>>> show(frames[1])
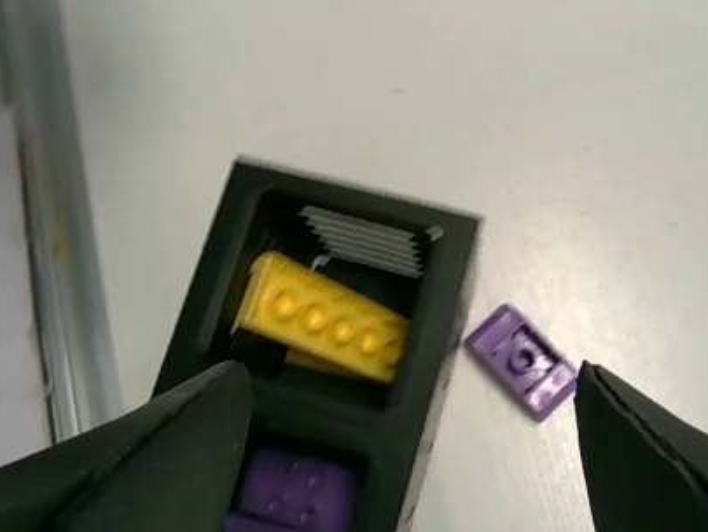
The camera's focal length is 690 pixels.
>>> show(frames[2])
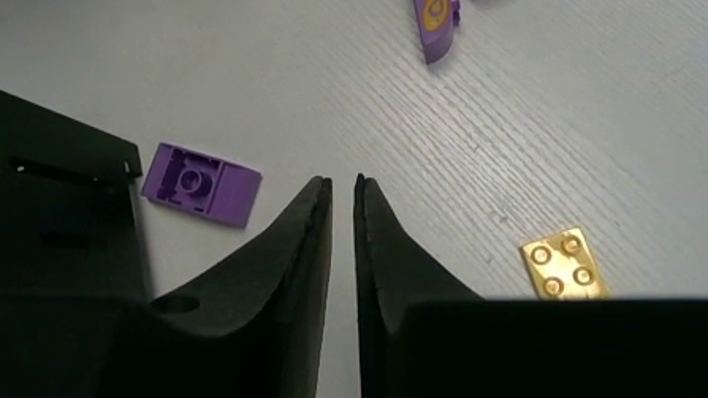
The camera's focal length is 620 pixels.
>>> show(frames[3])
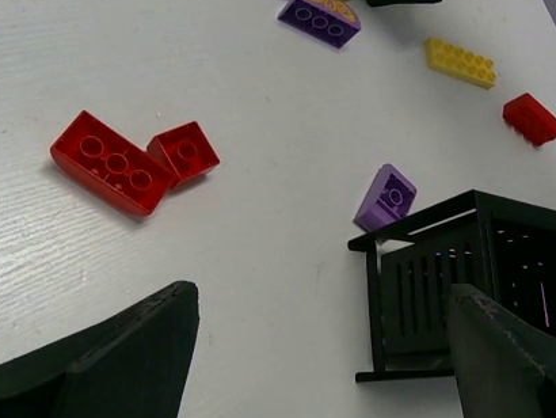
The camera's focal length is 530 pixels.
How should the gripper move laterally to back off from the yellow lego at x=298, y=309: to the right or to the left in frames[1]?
right
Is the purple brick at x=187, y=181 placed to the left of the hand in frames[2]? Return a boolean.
true
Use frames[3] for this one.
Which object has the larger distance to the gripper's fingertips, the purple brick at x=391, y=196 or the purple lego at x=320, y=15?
the purple lego
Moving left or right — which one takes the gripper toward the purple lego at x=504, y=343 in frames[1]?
right
